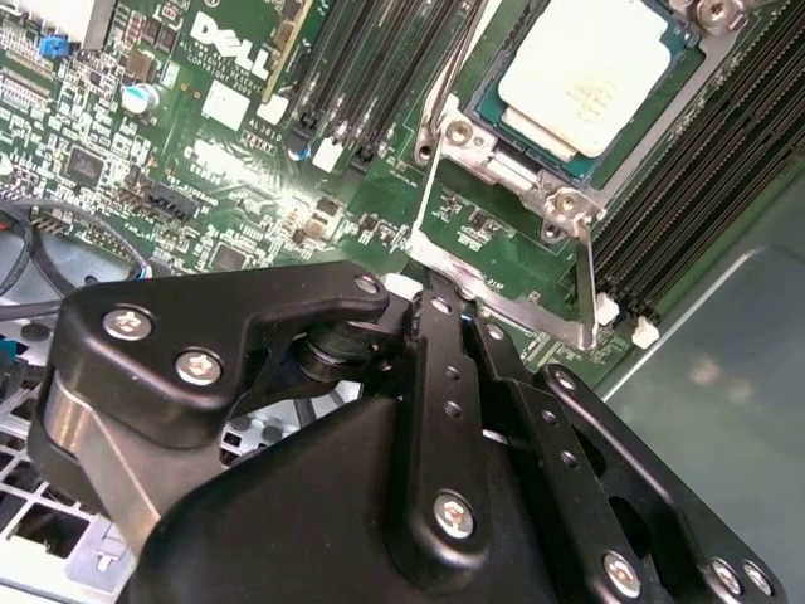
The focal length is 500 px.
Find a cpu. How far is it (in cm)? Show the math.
Position in the image: (586, 68)
Edge pixels: (528, 31), (638, 109)
Size in pixels = sqrt((638 - 528)**2 + (109 - 31)**2) = 135 px
Actual size ~ 4.4 cm
Depth = focal length * actual size / size in pixels = 500 * 4.4 / 135 = 16.3 cm
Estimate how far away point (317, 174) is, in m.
0.18
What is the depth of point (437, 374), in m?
0.09
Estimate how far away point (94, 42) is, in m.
0.15
